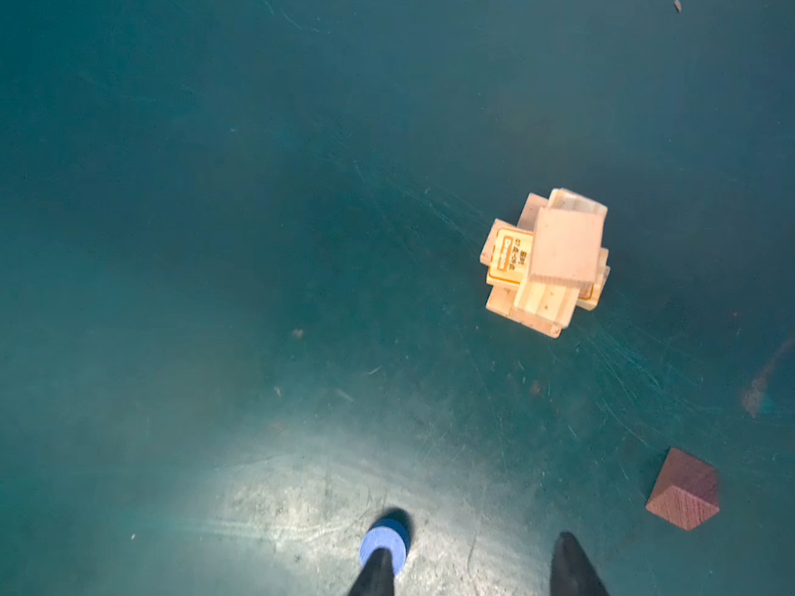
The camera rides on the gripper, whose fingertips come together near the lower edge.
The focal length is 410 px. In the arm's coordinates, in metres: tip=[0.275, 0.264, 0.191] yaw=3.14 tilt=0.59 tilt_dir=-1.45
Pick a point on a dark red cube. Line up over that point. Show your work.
Dark red cube: pixel (683, 489)
Going straight down, the gripper lands at: (468, 447)
Offset right in the image: about 0.125 m
Offset up in the image: about -0.019 m
Image right, in the arm's axes = (cos(yaw), sin(yaw)) = (cos(3.14), sin(3.14)) = (-1.000, 0.002)
Image up, in the arm's axes = (-sin(yaw), cos(yaw)) = (-0.002, -1.000)
Move = offset right * image right + offset up * image up = 0.125 * (-1.000, 0.002) + (-0.019) * (-0.002, -1.000) = (-0.125, 0.019) m
Goal = tip + move = (0.275, 0.264) + (-0.125, 0.019) = (0.150, 0.283) m
Length of the move = sqrt((-0.125)^2 + 0.019^2) = 0.126 m
Lined up before the move (within 0.02 m)? 0.126 >= 0.02, so no
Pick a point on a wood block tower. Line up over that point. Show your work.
Wood block tower: pixel (552, 259)
Going straight down, the gripper lands at: (468, 447)
Offset right in the image: about 0.040 m
Offset up in the image: about 0.091 m
Image right, in the arm's axes = (cos(yaw), sin(yaw)) = (cos(3.14), sin(3.14)) = (-1.000, 0.002)
Image up, in the arm's axes = (-sin(yaw), cos(yaw)) = (-0.002, -1.000)
Move = offset right * image right + offset up * image up = 0.040 * (-1.000, 0.002) + 0.091 * (-0.002, -1.000) = (-0.040, -0.091) m
Goal = tip + move = (0.275, 0.264) + (-0.040, -0.091) = (0.235, 0.173) m
Length of the move = sqrt((-0.040)^2 + (-0.091)^2) = 0.099 m
Lined up before the move (within 0.02 m)? 0.099 >= 0.02, so no
